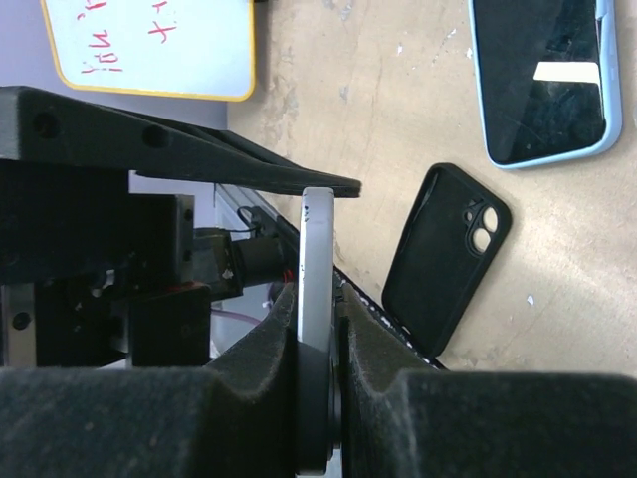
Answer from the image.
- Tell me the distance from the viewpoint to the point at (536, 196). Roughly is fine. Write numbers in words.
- Twenty-six centimetres.
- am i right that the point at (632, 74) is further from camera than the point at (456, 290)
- No.
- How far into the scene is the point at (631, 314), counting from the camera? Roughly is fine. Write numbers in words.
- Twenty-two centimetres.
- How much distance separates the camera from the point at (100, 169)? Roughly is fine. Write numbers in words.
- Sixteen centimetres.
